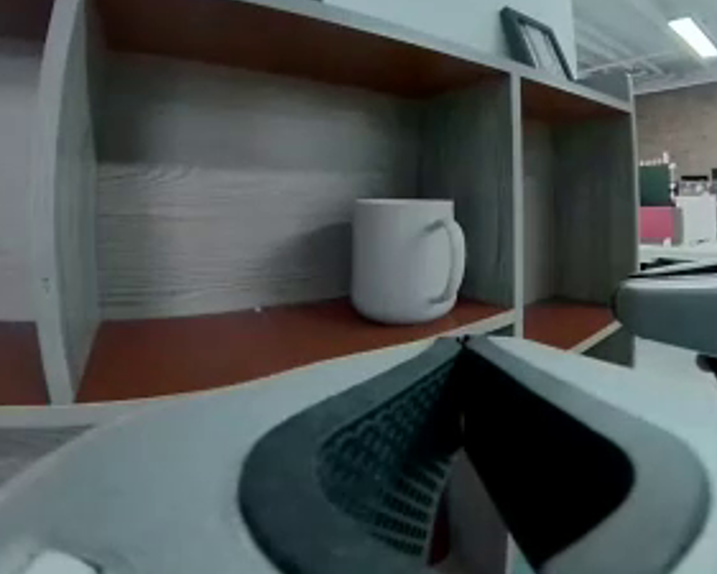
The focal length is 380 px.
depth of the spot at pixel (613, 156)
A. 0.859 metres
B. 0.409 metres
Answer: B
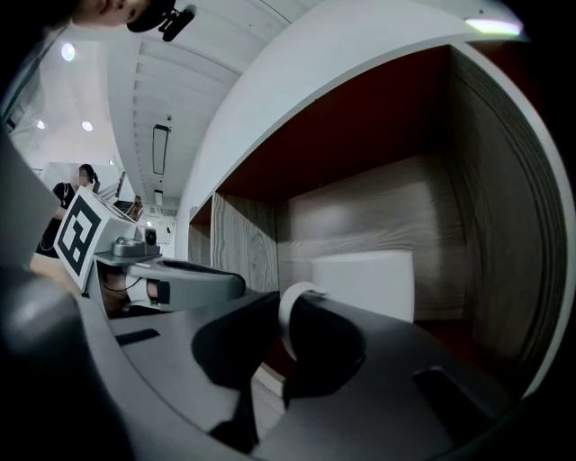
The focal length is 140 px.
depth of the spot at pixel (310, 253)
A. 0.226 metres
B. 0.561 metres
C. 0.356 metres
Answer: A
